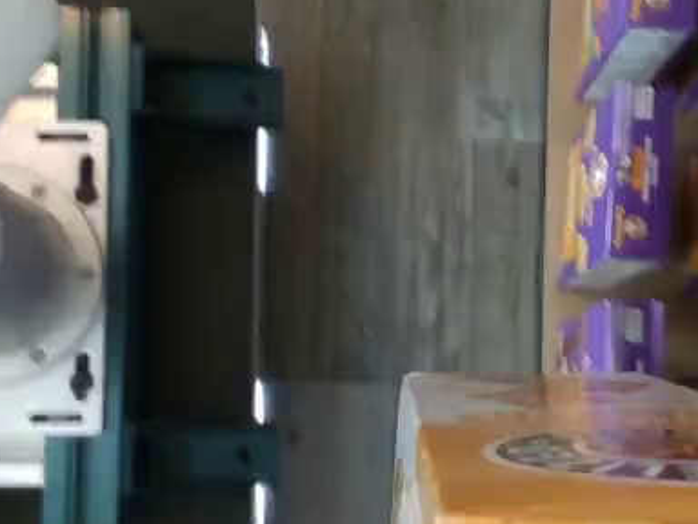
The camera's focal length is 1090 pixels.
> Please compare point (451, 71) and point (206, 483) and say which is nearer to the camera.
point (206, 483)
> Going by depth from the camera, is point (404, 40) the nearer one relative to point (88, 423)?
no
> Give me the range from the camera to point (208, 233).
about 75.8 centimeters
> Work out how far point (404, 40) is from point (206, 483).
about 56.5 centimeters
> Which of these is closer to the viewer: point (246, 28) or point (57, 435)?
point (57, 435)
